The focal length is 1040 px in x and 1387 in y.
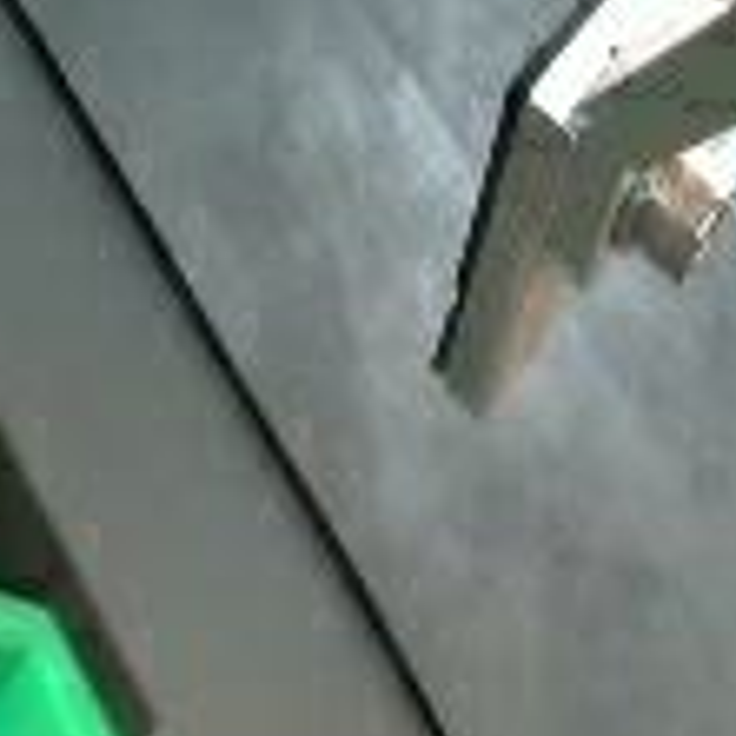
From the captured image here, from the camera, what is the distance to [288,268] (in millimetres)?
421

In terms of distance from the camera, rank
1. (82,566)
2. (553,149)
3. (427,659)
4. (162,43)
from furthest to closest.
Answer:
(162,43), (427,659), (82,566), (553,149)

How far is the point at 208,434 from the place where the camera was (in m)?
0.391

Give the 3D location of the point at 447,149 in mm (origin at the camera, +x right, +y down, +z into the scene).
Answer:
(32, -68, 441)

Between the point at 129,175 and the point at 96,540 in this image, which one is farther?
the point at 129,175

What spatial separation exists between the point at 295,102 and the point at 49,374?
0.482ft

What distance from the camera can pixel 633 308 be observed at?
0.441 m

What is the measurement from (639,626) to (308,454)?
133 mm

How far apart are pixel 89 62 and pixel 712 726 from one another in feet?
1.022

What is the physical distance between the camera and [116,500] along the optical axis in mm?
338

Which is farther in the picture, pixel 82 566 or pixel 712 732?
pixel 712 732

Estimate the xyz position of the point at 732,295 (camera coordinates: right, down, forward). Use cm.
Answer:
(14.5, -2.3, 44.9)

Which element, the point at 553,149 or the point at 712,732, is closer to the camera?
the point at 553,149

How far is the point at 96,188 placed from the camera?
0.414 m

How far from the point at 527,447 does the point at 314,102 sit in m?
0.136

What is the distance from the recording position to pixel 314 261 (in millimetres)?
423

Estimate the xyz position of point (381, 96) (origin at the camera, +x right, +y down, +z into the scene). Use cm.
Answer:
(0.5, -8.6, 44.1)

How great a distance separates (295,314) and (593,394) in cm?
12.0

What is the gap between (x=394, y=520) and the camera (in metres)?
0.408

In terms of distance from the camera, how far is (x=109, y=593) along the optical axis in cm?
31.8

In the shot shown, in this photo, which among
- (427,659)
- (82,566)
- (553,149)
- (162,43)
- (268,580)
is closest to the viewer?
(553,149)

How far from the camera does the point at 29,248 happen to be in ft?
1.203
